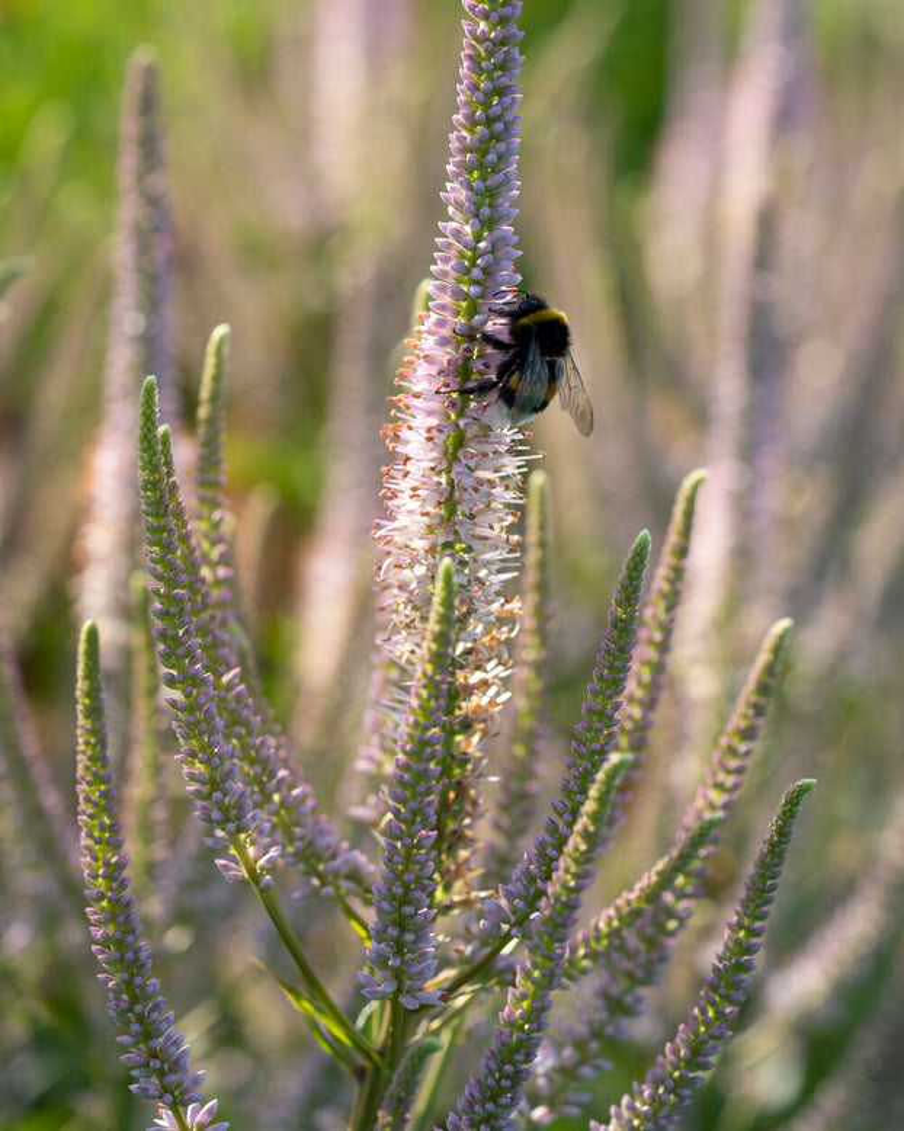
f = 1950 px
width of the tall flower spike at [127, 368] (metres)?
0.012 m.

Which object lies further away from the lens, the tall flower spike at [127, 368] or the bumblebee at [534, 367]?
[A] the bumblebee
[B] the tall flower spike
B

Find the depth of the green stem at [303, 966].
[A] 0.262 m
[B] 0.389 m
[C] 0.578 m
A

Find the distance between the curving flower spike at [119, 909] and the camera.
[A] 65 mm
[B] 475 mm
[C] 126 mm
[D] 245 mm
D

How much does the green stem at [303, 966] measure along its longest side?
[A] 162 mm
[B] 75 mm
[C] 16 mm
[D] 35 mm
D

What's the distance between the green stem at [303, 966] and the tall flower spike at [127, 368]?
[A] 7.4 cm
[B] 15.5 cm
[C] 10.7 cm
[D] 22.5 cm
B

